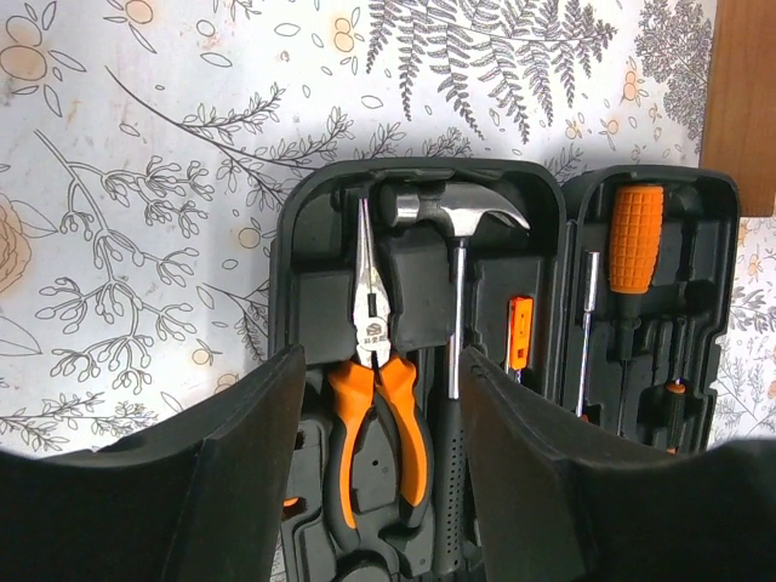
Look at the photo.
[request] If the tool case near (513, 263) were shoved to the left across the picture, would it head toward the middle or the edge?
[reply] The middle.
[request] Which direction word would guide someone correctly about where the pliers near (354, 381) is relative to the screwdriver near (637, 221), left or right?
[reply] Left.
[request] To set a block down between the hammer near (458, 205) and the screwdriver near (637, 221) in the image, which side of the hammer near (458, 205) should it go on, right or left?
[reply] Right.
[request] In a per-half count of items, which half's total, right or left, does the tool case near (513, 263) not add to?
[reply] Left.
